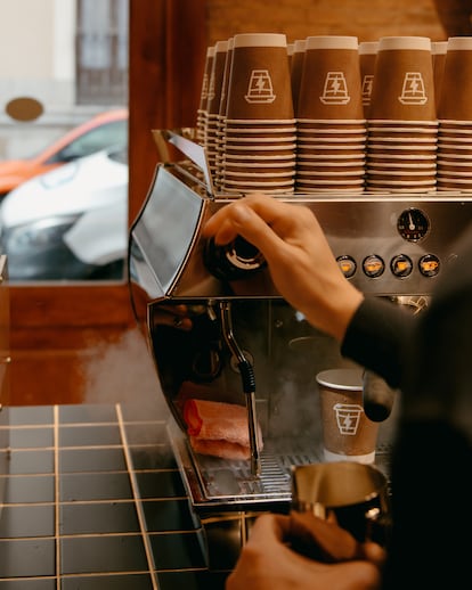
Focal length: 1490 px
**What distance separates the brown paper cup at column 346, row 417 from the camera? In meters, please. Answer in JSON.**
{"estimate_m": 1.75}

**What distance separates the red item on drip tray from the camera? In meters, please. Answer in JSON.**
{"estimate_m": 1.77}

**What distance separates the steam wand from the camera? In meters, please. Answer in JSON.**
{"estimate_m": 1.72}

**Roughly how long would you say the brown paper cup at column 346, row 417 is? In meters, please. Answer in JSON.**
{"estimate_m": 0.11}

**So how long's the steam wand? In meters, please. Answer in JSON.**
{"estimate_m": 0.20}

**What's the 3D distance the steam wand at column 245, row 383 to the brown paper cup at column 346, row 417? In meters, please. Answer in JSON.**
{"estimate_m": 0.13}

